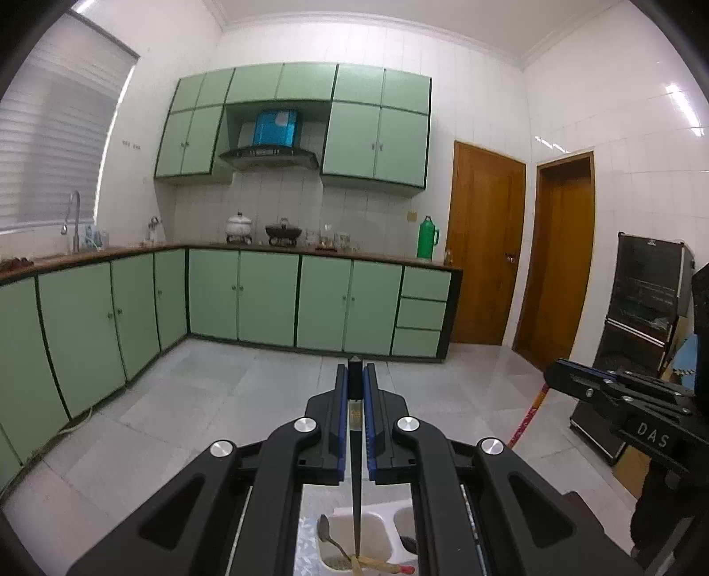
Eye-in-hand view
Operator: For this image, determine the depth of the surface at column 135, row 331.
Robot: Close to 124 cm.
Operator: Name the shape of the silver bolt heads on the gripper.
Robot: Round
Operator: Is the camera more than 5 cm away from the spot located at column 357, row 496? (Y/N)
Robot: Y.
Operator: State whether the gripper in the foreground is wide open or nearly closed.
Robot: Nearly closed
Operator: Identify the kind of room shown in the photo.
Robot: A kitchen
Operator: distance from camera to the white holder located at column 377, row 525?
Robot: 21 cm, roughly.
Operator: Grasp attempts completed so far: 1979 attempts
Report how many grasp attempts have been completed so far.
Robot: 1979 grasp attempts have been completed so far.
